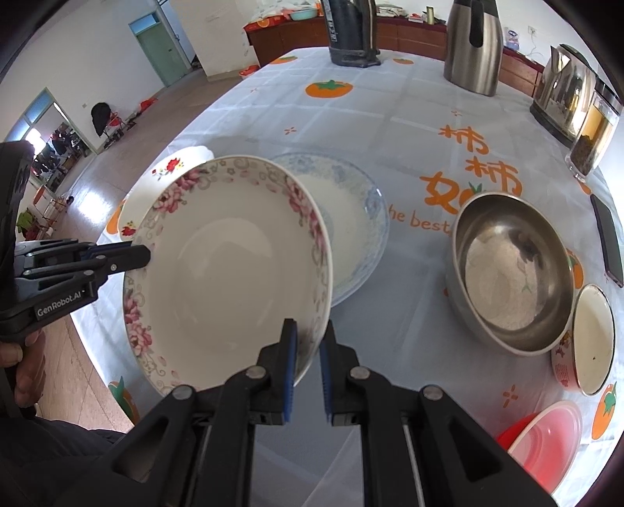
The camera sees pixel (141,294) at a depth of 16.4 centimetres.
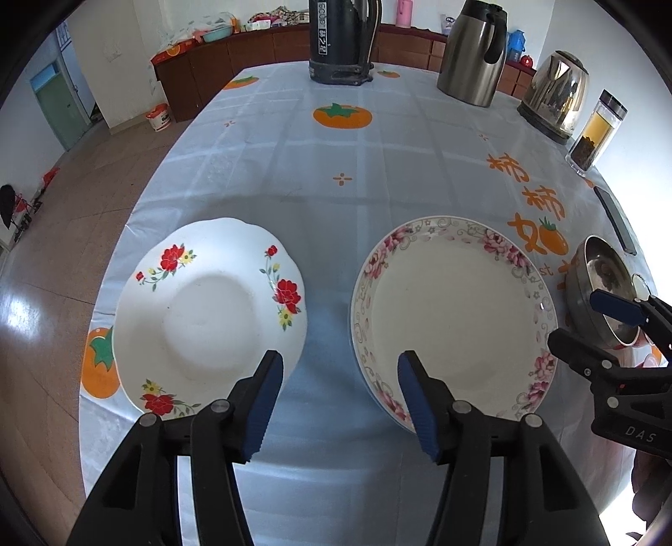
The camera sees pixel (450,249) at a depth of 21.0 centimetres.
